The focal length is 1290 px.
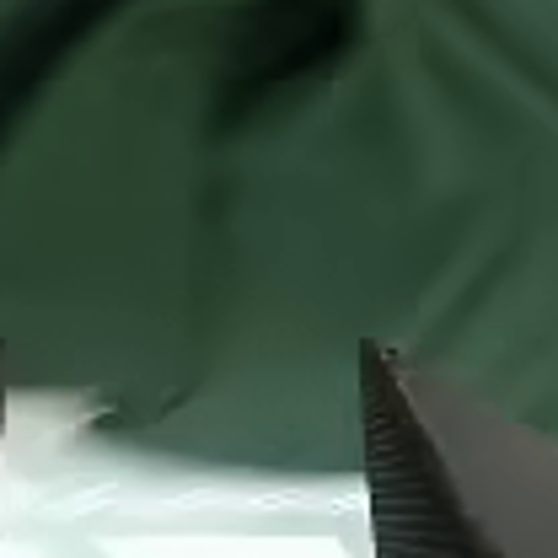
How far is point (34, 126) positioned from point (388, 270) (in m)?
0.127

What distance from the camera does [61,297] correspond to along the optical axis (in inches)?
13.40

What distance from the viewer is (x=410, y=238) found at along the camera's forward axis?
1.292 feet

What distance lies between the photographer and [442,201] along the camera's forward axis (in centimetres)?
39.4

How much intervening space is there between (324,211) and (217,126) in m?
0.047

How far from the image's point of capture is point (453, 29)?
0.372m

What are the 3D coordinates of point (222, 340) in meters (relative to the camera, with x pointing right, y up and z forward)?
(-0.016, -0.018, 0.374)

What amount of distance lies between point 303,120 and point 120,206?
0.057 meters

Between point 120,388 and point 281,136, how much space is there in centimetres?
8.4

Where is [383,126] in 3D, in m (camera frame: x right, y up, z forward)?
(0.030, 0.044, 0.370)

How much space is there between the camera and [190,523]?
1.333ft

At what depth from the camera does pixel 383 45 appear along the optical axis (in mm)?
358

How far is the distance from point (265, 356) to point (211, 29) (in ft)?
0.341

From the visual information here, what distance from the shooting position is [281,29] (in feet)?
1.119

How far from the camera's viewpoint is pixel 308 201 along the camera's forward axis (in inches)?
14.50

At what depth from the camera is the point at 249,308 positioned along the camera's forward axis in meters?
0.374

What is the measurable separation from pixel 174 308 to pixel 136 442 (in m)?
0.045

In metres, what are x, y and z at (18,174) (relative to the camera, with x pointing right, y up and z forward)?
(-0.065, 0.026, 0.319)
